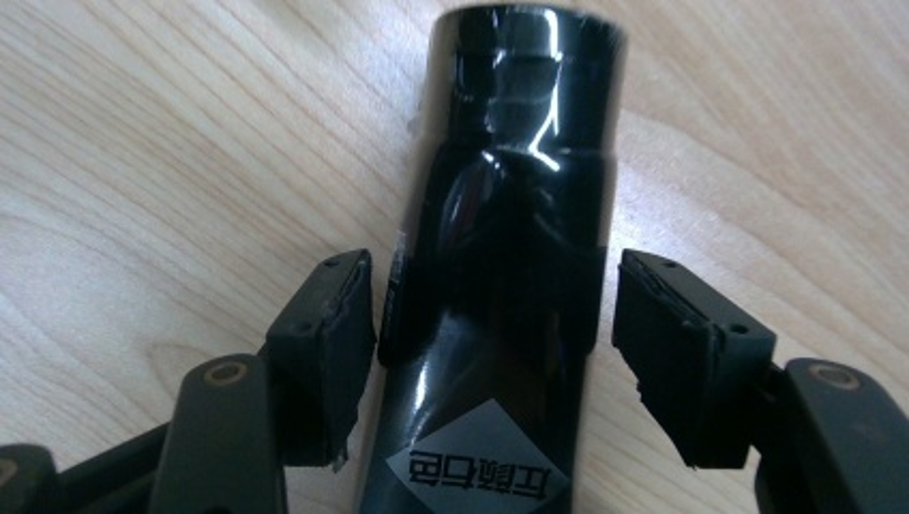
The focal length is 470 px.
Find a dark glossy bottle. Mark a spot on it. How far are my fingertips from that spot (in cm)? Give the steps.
Where the fingertips would meet: pixel (490, 283), depth ≈ 11.2 cm
Dark glossy bottle: pixel (489, 320), depth ≈ 8.7 cm
Ahead = object depth − fingertip depth = 8.7 − 11.2 = -2.5 cm
Right of the fingertips ≈ -0.2 cm
Down from the fingertips ≈ 0.5 cm
Straight-line distance = √(ahead² + right² + down²) = √((-2.5)² + (-0.2)² + 0.5²) = 2.6 cm
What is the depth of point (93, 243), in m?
0.107
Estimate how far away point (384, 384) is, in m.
0.082
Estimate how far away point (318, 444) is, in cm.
7.0
